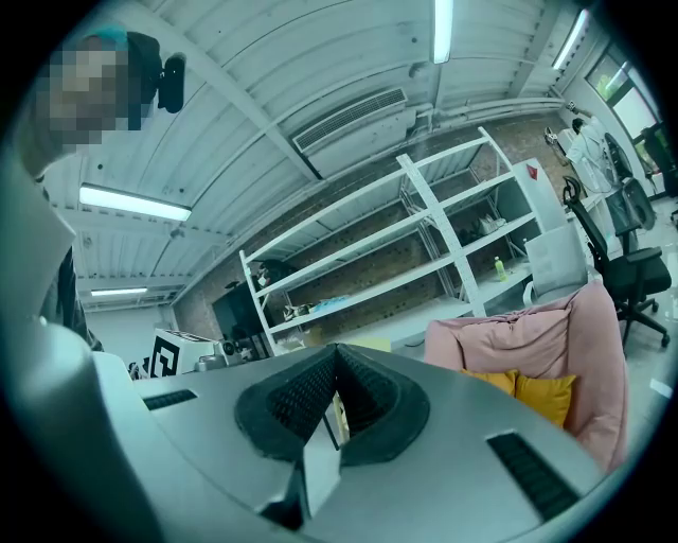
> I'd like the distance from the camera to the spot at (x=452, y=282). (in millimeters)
It's about 1633 millimeters away.
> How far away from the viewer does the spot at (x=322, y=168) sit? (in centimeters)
It's roughly 176.6 centimeters from the lens.
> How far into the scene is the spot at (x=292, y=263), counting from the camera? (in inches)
The spot at (x=292, y=263) sits about 87.1 inches away.
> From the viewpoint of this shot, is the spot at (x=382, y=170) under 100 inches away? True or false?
True.
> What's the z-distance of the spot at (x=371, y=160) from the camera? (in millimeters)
Looks like 1815 millimeters.
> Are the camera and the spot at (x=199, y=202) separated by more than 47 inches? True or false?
True.
